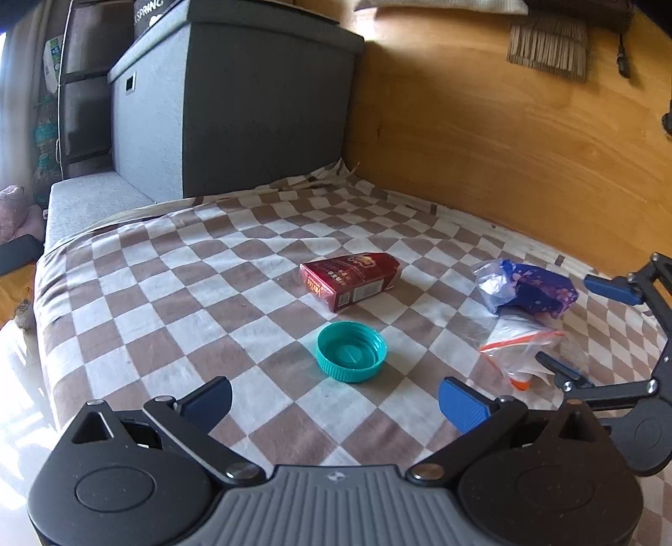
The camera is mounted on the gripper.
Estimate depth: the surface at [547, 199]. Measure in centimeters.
The camera is 39.2 cm from the surface at [547, 199].
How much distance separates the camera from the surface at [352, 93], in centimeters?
Maybe 53.6 cm.
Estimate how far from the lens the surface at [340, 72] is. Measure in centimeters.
Depth: 47.4 cm.
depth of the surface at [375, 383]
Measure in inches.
Maybe 8.2 in.
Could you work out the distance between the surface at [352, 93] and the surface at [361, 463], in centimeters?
I'd say 64.7 cm.
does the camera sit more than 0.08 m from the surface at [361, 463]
yes
